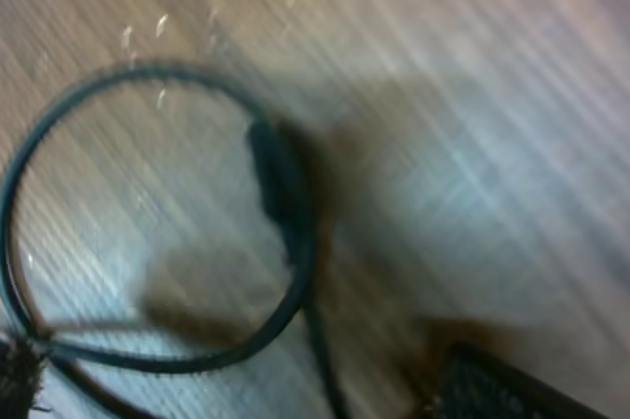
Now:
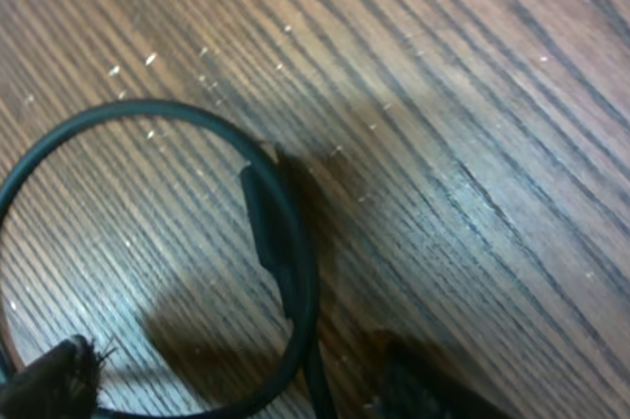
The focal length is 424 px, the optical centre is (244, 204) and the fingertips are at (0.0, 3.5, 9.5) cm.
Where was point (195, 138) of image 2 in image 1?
[206, 97]
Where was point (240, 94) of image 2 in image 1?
[249, 55]
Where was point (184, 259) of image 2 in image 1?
[193, 215]
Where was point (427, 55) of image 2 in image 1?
[434, 19]
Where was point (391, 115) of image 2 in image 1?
[399, 82]
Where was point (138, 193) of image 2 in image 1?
[150, 150]
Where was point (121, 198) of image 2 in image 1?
[133, 155]
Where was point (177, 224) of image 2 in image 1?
[187, 181]
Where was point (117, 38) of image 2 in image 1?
out of view
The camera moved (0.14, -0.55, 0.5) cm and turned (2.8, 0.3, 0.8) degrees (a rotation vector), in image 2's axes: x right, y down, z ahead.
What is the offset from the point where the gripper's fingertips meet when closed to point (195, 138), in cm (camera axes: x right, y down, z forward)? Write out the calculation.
In image 1: (206, 97)
Lens distortion: small
With the camera's turn undone = (206, 97) rotated by (-2.8, -0.3, -0.8) degrees = (203, 119)
Parallax in y = 119 - 138 = -19 px
Pixels from centre = 119 - 204 = -85 px
Depth = (focal length · move down - pixels from centre · move ahead) / parallax = (424 · (-0.55) - (-85) · 0.5) / (-19) = (-233.2 - (-42.5)) / (-19) = -190.7 / (-19) = 10.0 cm
Right of the camera = (x - centre x) · depth / focal length = (195 - 244) · 10.0 / 424 = -1.2 cm
Down from the camera = (y - centre y) · depth / focal length = (138 - 204) · 10.0 / 424 = -1.6 cm
From the fingertips = (right, down, depth) - fingertips = (-1.2, -1.6, 10.0) - (0.0, 3.5, 9.5) = (-1.2, -5.1, 0.5) cm
Would closing now pinch that exact spot? no
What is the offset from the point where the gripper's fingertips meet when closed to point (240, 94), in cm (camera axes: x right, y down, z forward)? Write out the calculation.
In image 1: (249, 55)
Lens distortion: small
With the camera's turn undone = (249, 55) rotated by (-2.8, -0.3, -0.8) degrees = (245, 78)
Parallax in y = 78 - 94 = -16 px
Pixels from centre = 78 - 204 = -126 px
Depth = (focal length · move down - pixels from centre · move ahead) / parallax = (424 · (-0.55) - (-126) · 0.5) / (-16) = (-233.2 - (-63)) / (-16) = -170.2 / (-16) = 10.6 cm
Right of the camera = (x - centre x) · depth / focal length = (240 - 244) · 10.6 / 424 = -0.1 cm
Down from the camera = (y - centre y) · depth / focal length = (94 - 204) · 10.6 / 424 = -2.8 cm
From the fingertips = (right, down, depth) - fingertips = (-0.1, -2.8, 10.6) - (0.0, 3.5, 9.5) = (-0.1, -6.3, 1.1) cm
Would closing now pinch that exact spot? no
